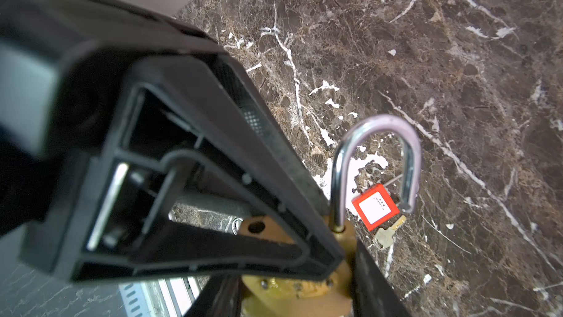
[request] Relative to the key, is the gripper on the right or the left in this photo?
[reply] left
[request] To line up sideways with the red padlock, should the gripper move to the left or to the right?
[reply] right
[request] Would the fingertips go beyond being level with the red padlock if the gripper moved 2.6 inches the way it points? Write 1 for yes and 0 for no.
[reply] 0
